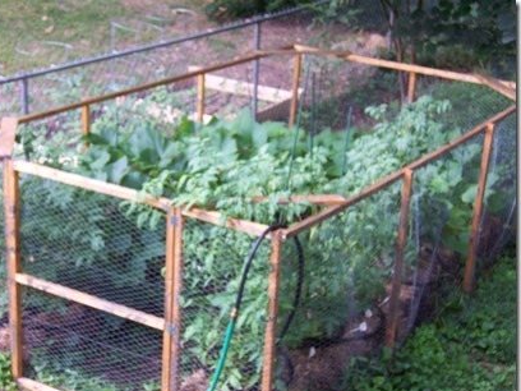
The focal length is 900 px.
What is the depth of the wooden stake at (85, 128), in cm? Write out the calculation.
Edge pixels: (85, 105), (85, 151)
Actual size ~ 35.4 cm
Apparent size = 151 - 105 = 46 px
Depth = focal length * actual size / apparent size = 900 * 35.4 / 46 = 692.6 cm
